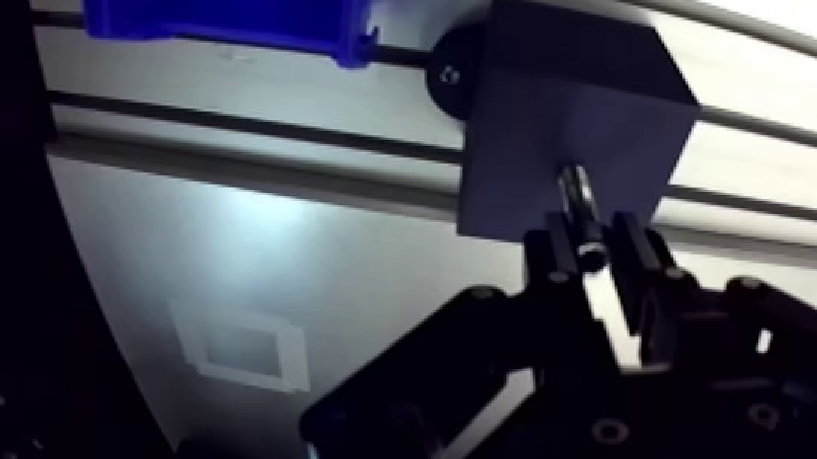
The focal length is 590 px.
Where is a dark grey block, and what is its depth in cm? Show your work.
Location: (561, 116)
Opposite edges: (471, 112), (679, 156)
Span in pixels = sqrt((679 - 471)**2 + (156 - 112)**2) = 213 px
Actual span ~ 7.7 cm
Distance from the camera = focal length * actual span / span in pixels = 590 * 7.7 / 213 = 21.3 cm
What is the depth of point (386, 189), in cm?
30.1
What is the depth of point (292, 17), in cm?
21.8
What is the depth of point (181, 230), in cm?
30.6
